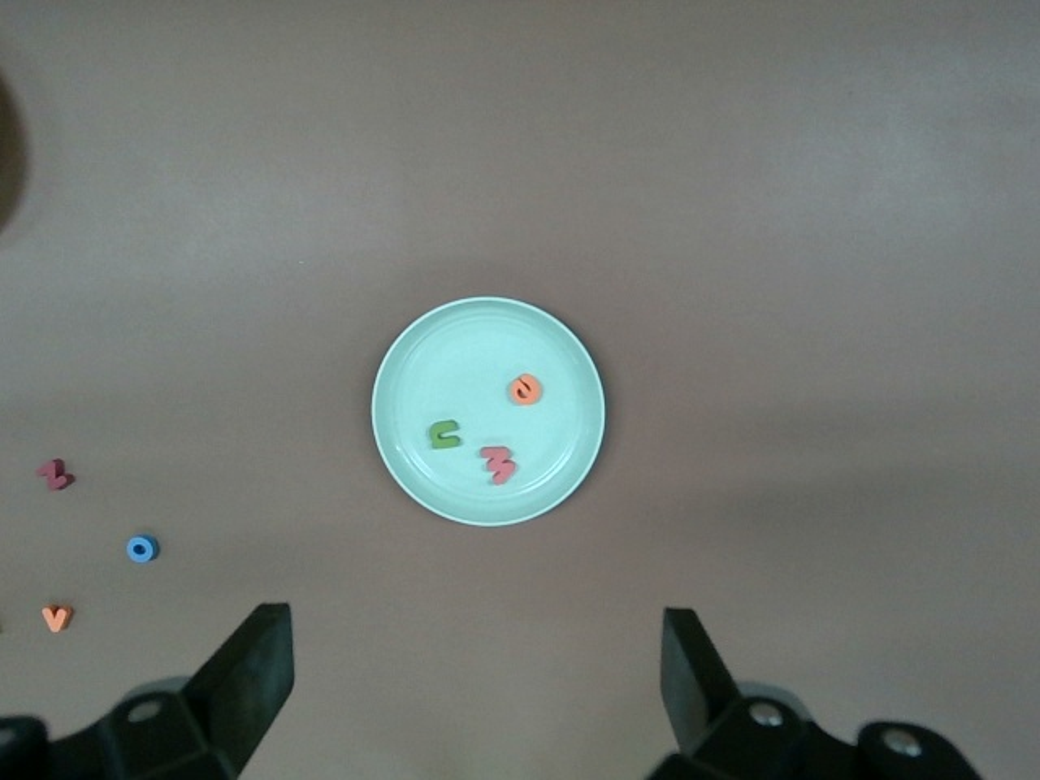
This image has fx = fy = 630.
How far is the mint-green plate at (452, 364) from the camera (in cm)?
54.0
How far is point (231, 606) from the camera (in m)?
0.60
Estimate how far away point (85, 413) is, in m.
0.57
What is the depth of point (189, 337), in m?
0.56
